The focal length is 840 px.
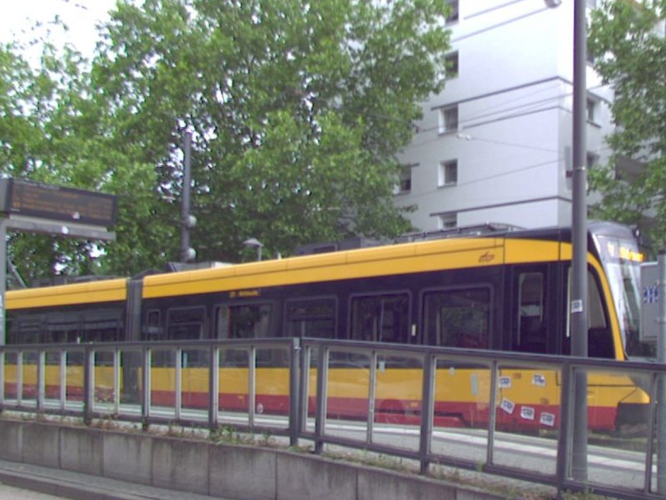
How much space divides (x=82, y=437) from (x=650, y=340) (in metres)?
6.78

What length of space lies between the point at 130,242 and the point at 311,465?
32.1m

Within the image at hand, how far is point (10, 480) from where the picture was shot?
976cm

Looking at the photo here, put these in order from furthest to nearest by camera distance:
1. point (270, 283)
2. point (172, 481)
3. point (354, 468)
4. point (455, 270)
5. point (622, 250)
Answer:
point (270, 283) > point (455, 270) > point (622, 250) > point (172, 481) > point (354, 468)

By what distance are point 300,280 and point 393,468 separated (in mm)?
9993

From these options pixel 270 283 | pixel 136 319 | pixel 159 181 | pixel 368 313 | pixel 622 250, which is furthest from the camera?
pixel 159 181

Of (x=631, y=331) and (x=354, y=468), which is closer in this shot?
(x=354, y=468)

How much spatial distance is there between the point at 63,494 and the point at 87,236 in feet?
16.1

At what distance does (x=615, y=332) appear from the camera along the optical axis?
45.3ft

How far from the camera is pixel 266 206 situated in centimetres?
3606

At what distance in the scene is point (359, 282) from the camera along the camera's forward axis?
1518cm

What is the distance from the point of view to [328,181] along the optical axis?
39.0 metres

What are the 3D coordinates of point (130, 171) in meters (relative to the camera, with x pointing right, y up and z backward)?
(-8.75, 3.24, -38.39)

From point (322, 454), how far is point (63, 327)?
22.7 meters

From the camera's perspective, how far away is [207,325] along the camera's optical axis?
19.9 metres

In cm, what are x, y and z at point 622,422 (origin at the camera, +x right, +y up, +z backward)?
(406, -233, -1129)

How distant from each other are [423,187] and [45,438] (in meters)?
36.3

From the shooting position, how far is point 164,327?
20.1 m

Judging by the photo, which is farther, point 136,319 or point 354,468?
point 136,319

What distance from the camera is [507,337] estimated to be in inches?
538

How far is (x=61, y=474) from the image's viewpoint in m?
9.68

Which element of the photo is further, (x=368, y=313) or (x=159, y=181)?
(x=159, y=181)

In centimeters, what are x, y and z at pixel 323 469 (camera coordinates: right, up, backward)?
(-7, -172, -669)
